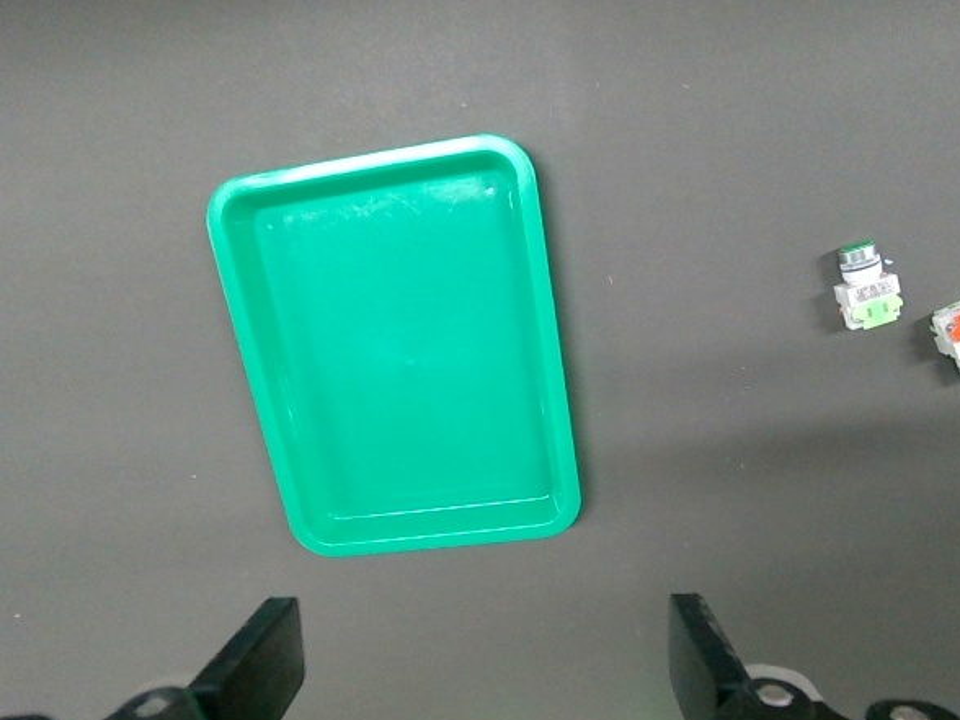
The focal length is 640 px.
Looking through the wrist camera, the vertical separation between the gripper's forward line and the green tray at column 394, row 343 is eight centimetres up.
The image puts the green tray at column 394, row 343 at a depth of fifty-four centimetres.
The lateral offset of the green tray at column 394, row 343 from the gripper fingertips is ten centimetres to the left.
